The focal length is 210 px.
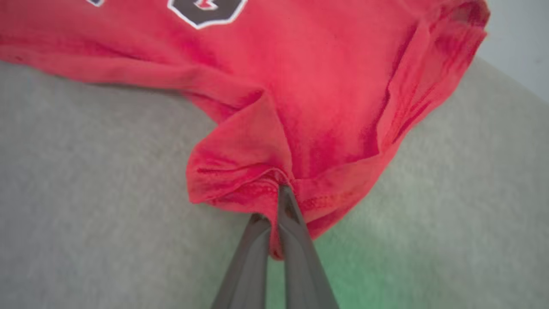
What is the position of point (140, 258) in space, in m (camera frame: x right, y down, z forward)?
(-0.065, 0.051, 0.102)

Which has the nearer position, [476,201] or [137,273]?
[137,273]

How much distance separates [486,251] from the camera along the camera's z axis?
0.423ft

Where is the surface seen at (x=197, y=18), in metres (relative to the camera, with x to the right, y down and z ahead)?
(-0.056, -0.099, 0.152)

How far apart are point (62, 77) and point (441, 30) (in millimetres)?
271

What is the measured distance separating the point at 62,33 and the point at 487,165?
32.2 centimetres

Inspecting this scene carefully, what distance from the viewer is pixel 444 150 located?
0.157 meters

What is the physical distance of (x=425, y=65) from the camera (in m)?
0.151

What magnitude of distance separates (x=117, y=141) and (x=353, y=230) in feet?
0.473

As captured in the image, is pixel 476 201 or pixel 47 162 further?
pixel 476 201

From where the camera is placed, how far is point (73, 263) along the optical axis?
9.8 cm

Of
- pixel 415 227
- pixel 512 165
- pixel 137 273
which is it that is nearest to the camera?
pixel 137 273

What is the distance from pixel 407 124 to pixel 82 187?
0.197 m

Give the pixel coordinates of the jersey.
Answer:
(300, 86)

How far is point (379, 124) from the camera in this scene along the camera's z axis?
0.445 ft

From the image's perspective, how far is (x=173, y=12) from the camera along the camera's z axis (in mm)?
153

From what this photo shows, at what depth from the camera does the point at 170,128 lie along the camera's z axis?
12.7cm

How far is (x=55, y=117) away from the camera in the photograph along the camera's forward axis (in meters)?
0.122
